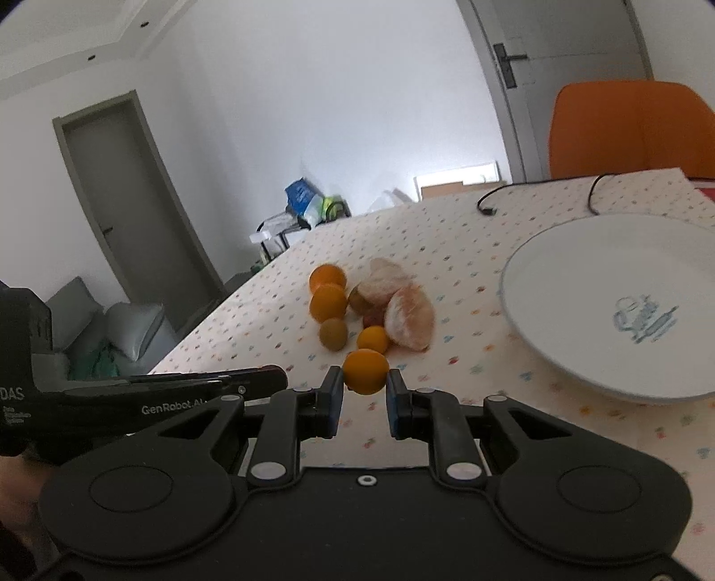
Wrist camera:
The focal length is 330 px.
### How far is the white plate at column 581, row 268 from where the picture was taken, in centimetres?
23.3 centimetres

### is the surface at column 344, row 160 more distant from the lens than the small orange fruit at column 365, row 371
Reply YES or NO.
YES

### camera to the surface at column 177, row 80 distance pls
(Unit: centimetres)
192.7 centimetres

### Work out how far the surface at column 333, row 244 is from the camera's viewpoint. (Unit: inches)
21.1 inches

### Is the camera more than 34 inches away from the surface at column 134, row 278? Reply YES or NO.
YES

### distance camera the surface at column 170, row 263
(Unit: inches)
94.0 inches

